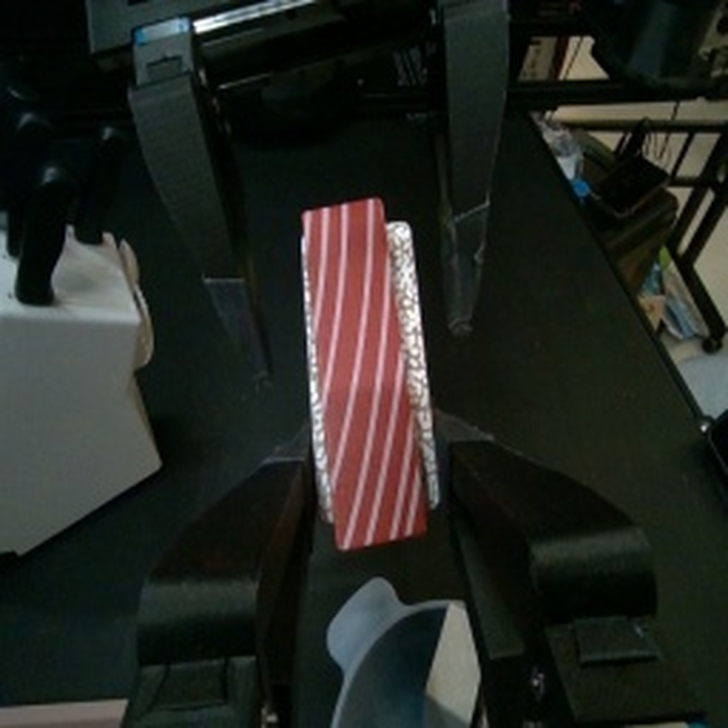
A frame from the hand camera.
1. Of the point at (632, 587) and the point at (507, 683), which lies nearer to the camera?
The point at (632, 587), by the look of it.
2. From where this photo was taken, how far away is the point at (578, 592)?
Maybe 7.2 cm.
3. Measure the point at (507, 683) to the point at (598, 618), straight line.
That's roughly 3.6 cm.
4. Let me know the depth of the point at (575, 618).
That's 7.2 cm.
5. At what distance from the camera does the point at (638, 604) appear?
It's roughly 7.2 cm from the lens.
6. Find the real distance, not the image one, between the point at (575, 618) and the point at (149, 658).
Close to 6.8 cm.
